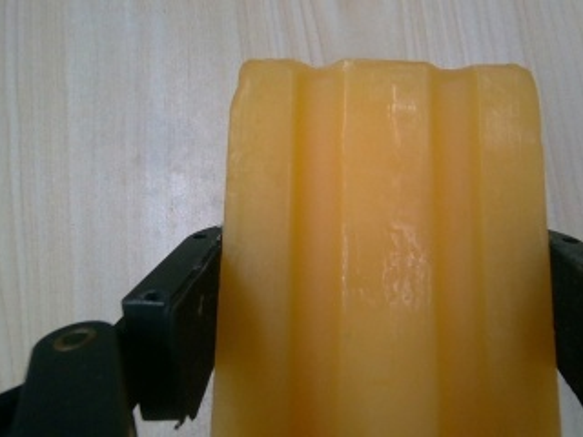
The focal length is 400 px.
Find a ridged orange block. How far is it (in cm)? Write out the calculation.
Pixel: (385, 321)
Endpoints: (225, 248), (547, 248)
Size in the image = 547 - 225 = 322 px
Physical size ≈ 6.6 cm
Distance from the camera = focal length × physical size / size in the image = 400 × 6.6 / 322 = 8.2 cm
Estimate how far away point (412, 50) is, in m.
0.19
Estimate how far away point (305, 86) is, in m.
0.09
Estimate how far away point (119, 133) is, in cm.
18.2
